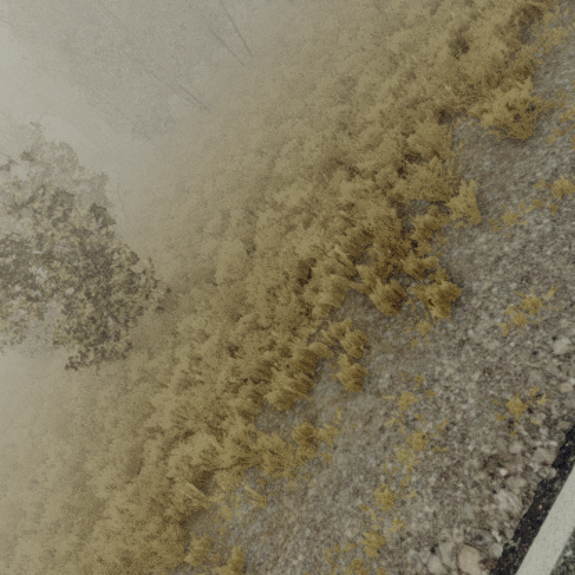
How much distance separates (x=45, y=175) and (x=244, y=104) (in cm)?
778

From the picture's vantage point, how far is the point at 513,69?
6.15m

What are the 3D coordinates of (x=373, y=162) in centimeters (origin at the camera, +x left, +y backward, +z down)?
(-139, -751, -209)

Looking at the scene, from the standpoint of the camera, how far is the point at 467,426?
4.04 m

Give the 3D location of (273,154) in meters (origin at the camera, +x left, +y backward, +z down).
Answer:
(0.42, -11.80, -3.58)

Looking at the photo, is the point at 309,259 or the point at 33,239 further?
the point at 33,239

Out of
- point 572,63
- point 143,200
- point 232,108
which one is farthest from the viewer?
point 143,200

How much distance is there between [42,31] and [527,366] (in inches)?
1089

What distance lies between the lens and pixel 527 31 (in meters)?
6.83

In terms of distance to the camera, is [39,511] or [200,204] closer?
[39,511]

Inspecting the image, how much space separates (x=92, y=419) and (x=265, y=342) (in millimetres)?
6215

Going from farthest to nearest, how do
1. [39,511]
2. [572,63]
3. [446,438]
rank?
[39,511]
[572,63]
[446,438]

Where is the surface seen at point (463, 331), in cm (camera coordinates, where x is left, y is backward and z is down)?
(-173, -461, 43)

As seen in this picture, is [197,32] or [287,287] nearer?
[287,287]

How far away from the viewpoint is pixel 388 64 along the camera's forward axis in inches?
362

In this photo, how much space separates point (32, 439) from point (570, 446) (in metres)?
14.0

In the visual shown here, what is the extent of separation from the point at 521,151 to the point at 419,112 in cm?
215

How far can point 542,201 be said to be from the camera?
4.85 m

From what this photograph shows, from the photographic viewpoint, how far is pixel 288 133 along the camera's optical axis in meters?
11.3

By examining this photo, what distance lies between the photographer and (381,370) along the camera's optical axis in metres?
5.05

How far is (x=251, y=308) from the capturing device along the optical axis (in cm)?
790

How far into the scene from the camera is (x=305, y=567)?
433 centimetres

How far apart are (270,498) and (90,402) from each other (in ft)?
23.1
